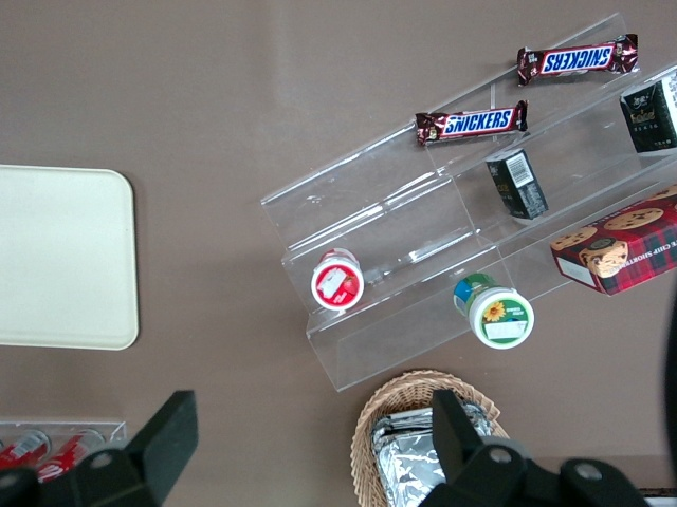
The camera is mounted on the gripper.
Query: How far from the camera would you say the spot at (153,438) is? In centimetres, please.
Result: 11.4 cm
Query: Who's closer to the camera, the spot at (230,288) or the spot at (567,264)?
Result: the spot at (567,264)
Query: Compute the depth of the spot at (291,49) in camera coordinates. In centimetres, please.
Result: 53.8 cm
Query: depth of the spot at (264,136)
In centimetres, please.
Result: 55.6 cm
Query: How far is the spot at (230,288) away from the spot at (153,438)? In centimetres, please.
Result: 49.1 cm
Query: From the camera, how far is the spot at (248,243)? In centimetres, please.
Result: 58.0 cm
